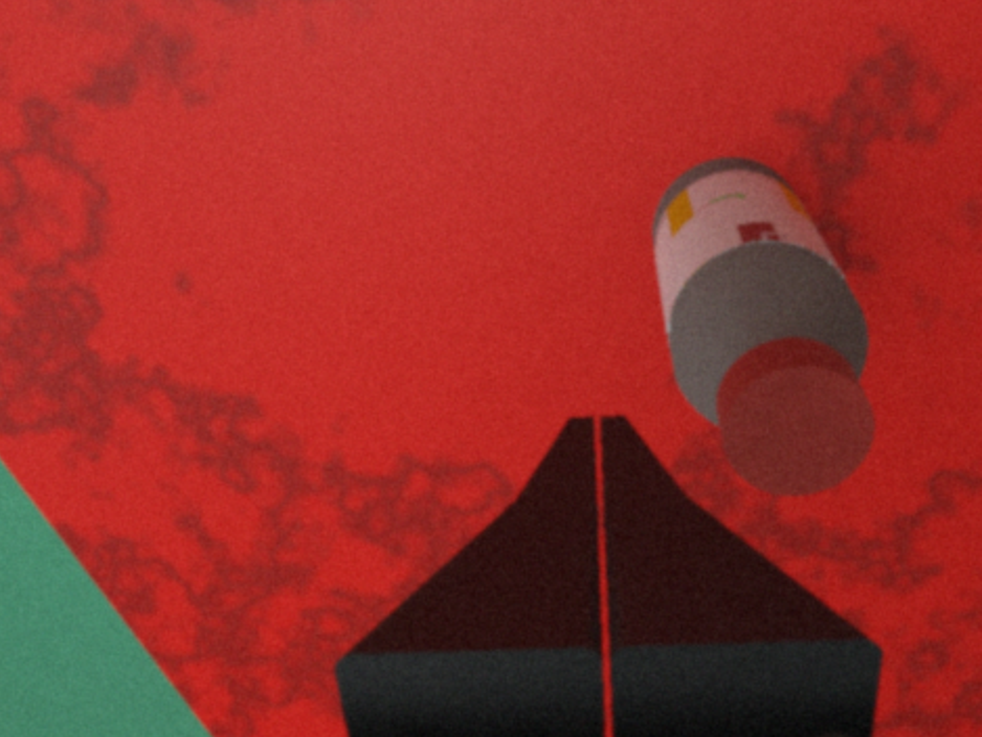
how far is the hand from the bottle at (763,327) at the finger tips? ~3.4 inches
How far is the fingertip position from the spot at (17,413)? ~11.0 inches
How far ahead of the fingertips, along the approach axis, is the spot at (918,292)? ~6.9 inches
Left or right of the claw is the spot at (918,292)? right
